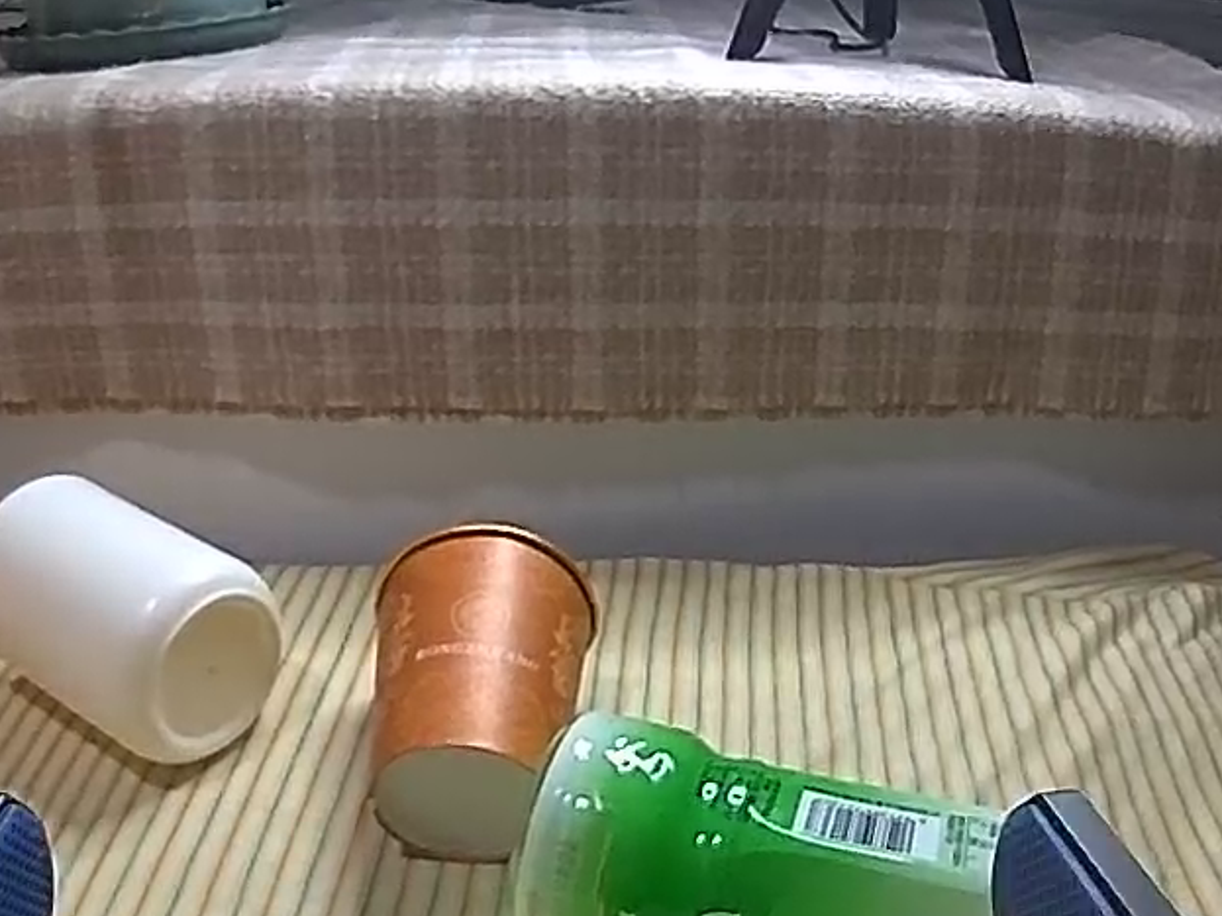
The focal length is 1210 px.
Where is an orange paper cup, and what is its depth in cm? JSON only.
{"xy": [479, 711], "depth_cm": 32.2}
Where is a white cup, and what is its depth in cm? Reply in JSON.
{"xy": [136, 616], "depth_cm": 34.8}
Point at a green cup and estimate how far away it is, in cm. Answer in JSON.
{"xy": [754, 881], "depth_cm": 26.5}
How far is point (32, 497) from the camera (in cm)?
38.8
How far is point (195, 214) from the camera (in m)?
0.443
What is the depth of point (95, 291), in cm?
45.9
